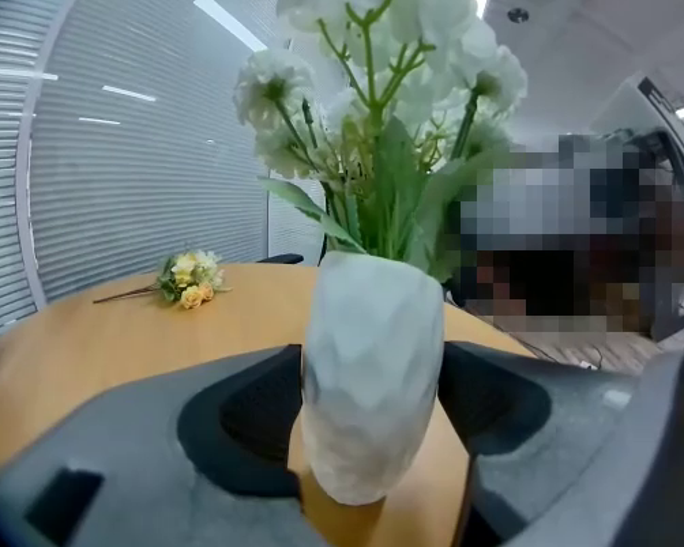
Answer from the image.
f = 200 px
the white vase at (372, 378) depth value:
7 cm
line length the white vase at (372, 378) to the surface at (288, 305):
39 cm
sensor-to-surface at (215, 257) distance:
47 cm
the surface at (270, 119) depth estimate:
7 cm
